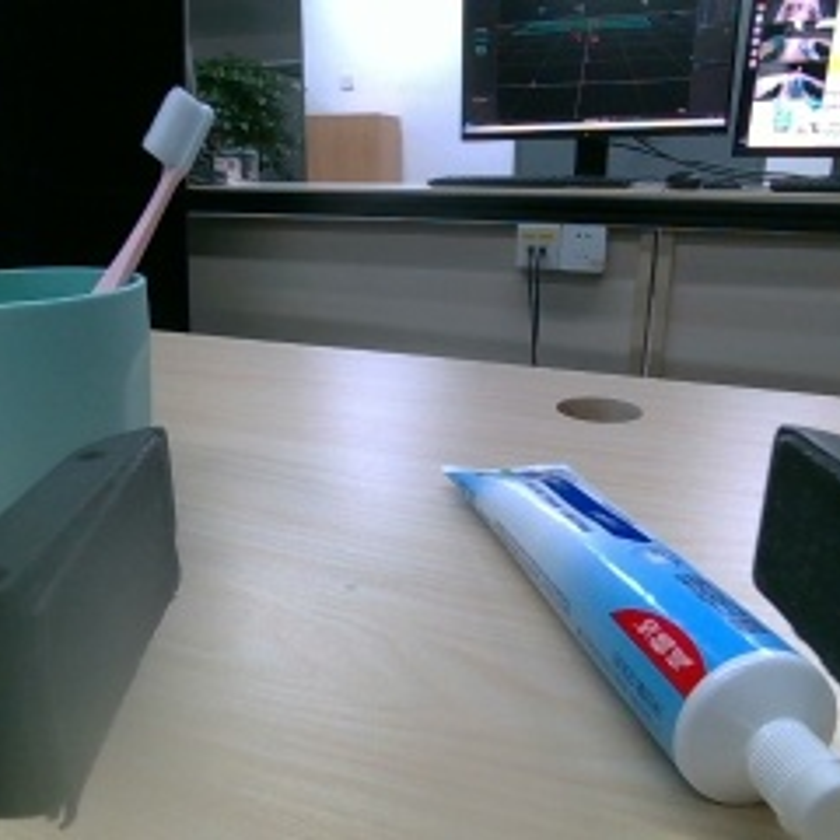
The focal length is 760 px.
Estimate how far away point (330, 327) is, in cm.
163.0
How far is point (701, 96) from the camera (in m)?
1.562
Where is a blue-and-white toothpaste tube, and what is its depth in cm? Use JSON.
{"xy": [729, 698], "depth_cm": 15.7}
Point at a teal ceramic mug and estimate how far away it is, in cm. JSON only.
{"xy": [8, 358], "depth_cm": 21.1}
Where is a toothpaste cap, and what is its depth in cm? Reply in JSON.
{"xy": [813, 782], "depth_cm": 14.0}
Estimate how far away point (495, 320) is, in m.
1.501
